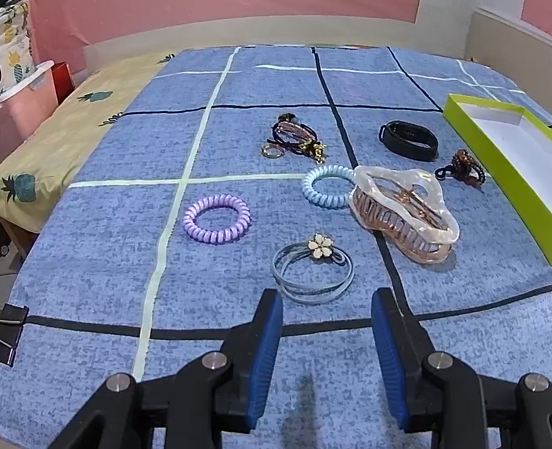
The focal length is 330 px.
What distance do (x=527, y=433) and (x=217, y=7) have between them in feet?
5.421

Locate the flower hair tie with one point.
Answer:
[313, 268]

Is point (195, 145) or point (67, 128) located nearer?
point (195, 145)

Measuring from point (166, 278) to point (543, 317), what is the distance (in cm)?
26.1

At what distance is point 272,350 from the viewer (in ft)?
0.318

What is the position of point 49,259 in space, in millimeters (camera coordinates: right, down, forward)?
(-192, 30, 226)

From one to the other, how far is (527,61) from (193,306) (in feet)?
4.505

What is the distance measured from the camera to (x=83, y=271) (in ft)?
0.712

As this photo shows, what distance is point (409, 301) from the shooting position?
0.191 meters

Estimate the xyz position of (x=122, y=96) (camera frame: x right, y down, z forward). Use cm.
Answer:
(-61.2, -48.2, 111.0)

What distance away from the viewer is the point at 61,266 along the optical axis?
220 millimetres

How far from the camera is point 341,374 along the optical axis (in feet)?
0.522

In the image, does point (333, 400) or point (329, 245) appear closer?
point (333, 400)

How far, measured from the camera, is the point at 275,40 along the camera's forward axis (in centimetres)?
138.7

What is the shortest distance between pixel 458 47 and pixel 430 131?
1.441 meters

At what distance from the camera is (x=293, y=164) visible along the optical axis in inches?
12.03

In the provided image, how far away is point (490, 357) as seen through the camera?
151 mm
